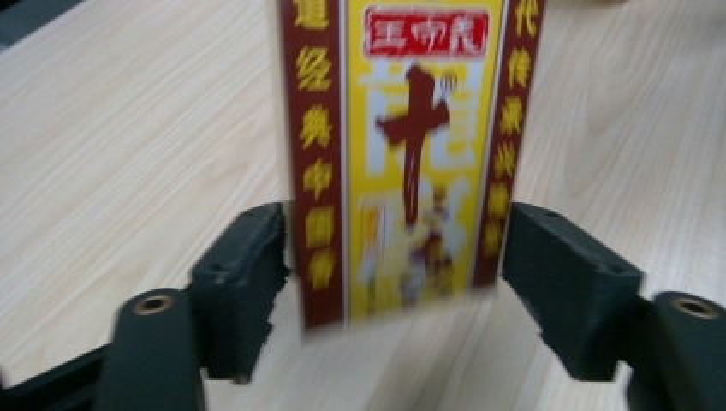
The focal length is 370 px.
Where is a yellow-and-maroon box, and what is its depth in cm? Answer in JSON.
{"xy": [406, 72], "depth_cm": 7.8}
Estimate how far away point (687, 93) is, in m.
0.20
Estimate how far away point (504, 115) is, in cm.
8.5
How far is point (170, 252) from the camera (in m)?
0.20
